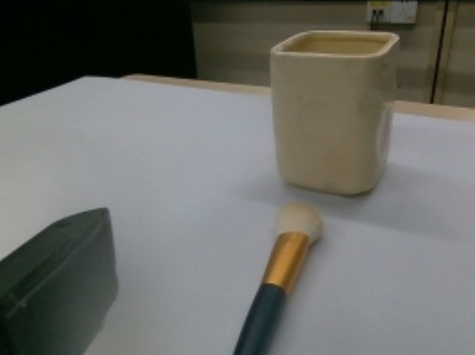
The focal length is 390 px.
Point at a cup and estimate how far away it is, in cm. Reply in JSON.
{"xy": [334, 65], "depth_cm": 25.0}
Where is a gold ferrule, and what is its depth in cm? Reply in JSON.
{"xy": [293, 242], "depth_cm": 23.9}
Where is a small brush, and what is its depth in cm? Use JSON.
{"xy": [298, 219], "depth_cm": 25.4}
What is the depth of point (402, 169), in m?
0.34
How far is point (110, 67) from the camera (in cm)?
125.7
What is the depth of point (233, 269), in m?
0.24
